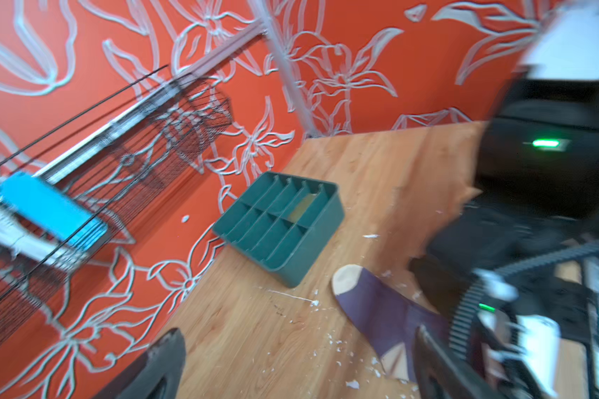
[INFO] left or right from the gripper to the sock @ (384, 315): Right
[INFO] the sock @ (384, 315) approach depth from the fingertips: 0.210 m
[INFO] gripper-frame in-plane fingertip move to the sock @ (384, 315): 0.150 m right, then 0.240 m down
